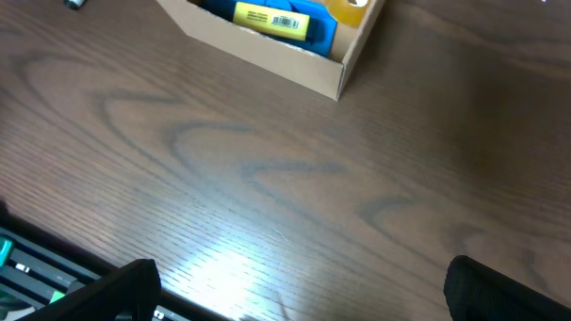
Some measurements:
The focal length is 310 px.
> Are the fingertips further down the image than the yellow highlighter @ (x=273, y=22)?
Yes.
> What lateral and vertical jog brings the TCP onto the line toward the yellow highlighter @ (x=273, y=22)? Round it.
Adjust 3 centimeters to the left and 8 centimeters up.
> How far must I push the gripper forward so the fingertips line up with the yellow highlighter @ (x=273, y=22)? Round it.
Close to 26 centimeters.
